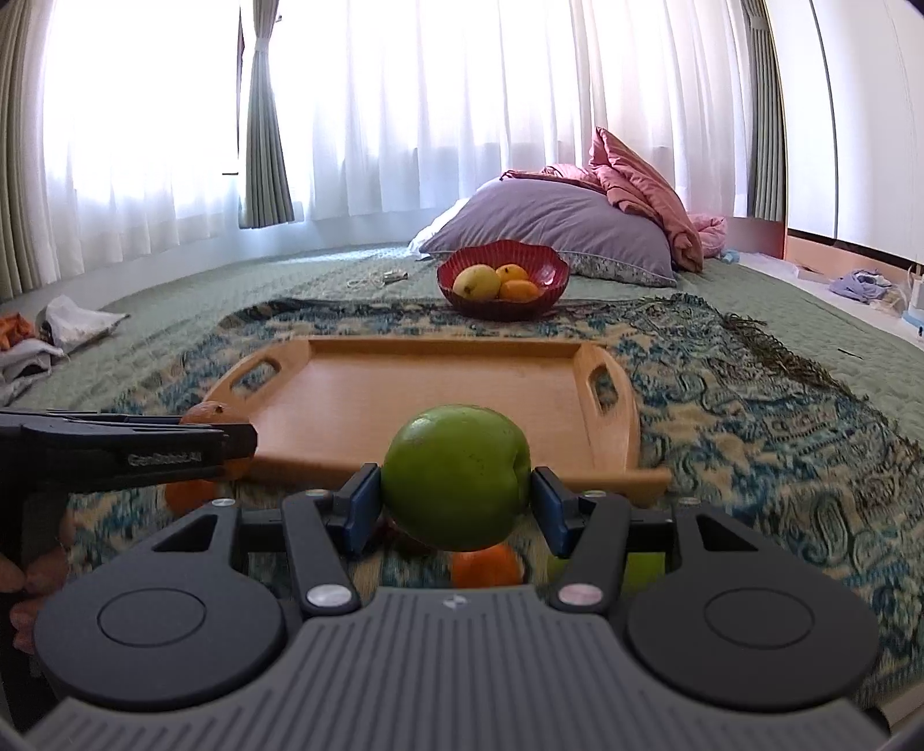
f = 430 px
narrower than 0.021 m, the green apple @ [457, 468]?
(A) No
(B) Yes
(A) No
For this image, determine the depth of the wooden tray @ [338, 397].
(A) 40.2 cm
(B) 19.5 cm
(A) 40.2 cm
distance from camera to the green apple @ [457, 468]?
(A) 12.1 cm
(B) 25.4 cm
(A) 12.1 cm
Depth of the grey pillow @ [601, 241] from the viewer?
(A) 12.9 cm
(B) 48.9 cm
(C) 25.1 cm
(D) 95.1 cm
(D) 95.1 cm
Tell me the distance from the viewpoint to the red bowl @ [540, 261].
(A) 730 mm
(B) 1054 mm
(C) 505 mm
(A) 730 mm
